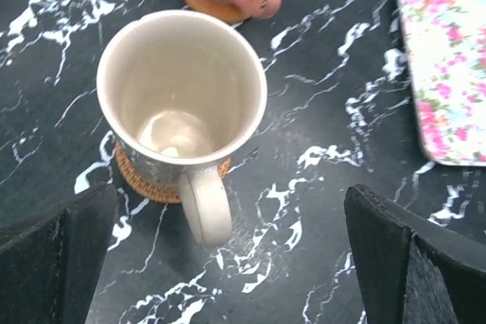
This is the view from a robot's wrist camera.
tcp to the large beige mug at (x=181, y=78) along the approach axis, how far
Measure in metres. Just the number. 0.137
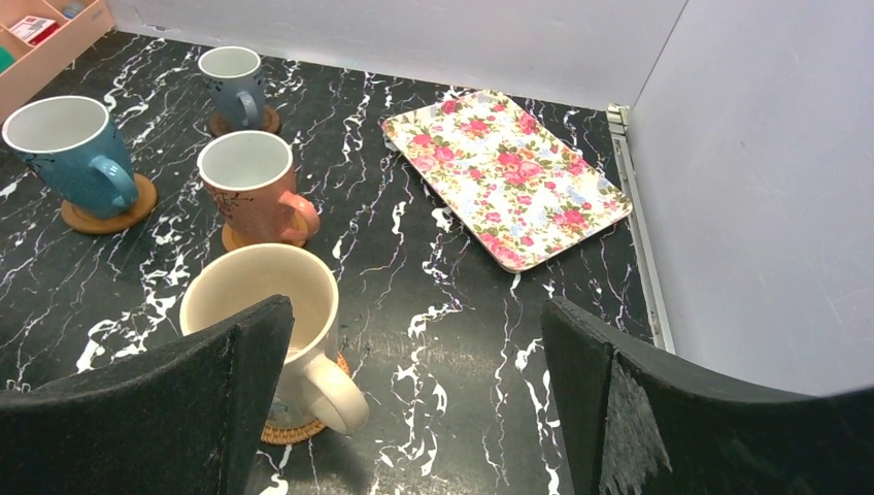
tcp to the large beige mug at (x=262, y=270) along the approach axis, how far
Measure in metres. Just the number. 0.107
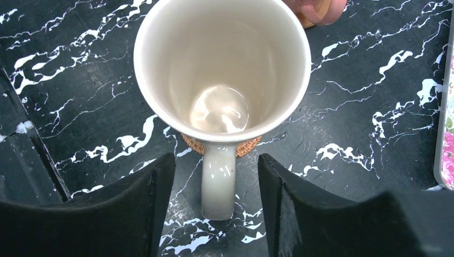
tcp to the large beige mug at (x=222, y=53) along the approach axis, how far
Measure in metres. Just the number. 0.070
